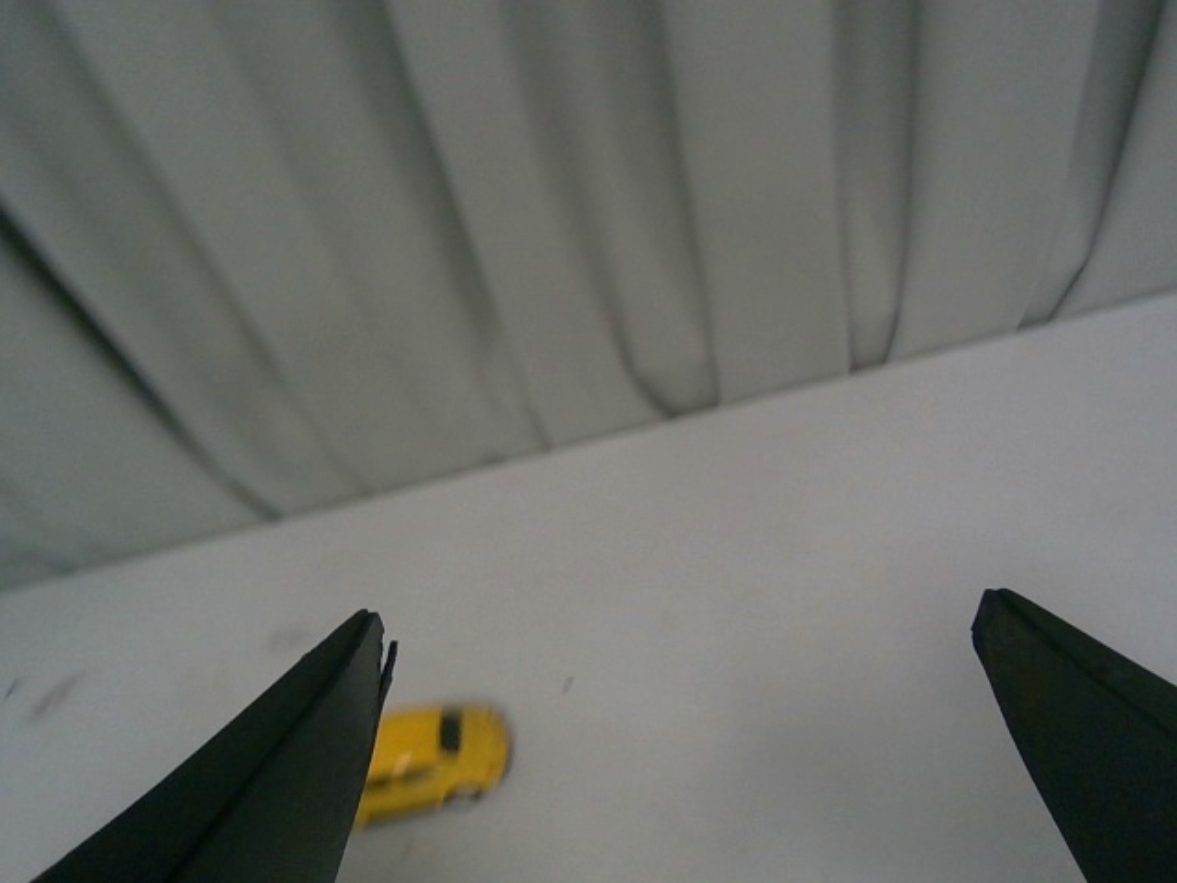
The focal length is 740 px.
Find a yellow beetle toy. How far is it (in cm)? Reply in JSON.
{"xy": [438, 758], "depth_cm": 34.4}
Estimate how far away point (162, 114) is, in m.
0.335
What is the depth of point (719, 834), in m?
0.321
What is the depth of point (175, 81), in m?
0.325
